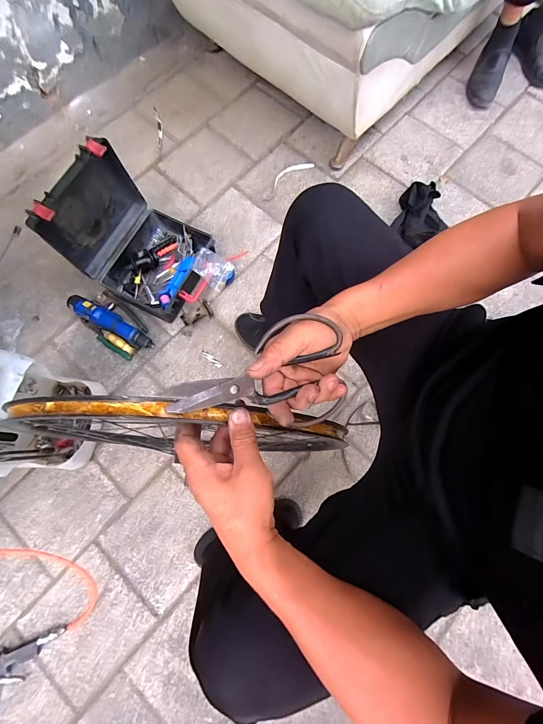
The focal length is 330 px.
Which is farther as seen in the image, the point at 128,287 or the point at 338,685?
the point at 128,287

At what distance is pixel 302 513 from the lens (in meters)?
0.820

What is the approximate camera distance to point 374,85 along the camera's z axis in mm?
874

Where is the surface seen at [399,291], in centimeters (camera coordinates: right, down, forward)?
(14.5, -8.0, 37.2)

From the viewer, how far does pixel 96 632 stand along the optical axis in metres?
0.756

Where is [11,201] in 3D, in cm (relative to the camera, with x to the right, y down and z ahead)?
(-82.6, -51.0, 104.1)

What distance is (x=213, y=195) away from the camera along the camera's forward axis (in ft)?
3.498

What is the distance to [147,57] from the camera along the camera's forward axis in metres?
1.116

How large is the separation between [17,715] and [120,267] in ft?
3.502

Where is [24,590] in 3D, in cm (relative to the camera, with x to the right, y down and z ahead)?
(-58.7, 54.4, 77.9)

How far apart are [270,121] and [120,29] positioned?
0.547 metres

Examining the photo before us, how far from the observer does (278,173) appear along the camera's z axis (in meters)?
1.080

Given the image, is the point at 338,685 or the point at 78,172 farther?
the point at 78,172

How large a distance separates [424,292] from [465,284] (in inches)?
1.75

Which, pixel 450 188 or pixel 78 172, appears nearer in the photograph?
pixel 78 172

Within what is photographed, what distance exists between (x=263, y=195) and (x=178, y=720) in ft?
4.516

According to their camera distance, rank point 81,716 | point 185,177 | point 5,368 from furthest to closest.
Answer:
point 185,177 > point 81,716 > point 5,368

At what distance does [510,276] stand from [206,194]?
95.7 centimetres

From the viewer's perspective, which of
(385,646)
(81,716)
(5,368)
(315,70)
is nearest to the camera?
(385,646)

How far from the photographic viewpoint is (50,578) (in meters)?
0.786

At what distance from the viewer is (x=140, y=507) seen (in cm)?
83.1

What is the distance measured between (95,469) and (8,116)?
1081 mm

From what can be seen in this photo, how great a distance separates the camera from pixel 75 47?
99.9 cm
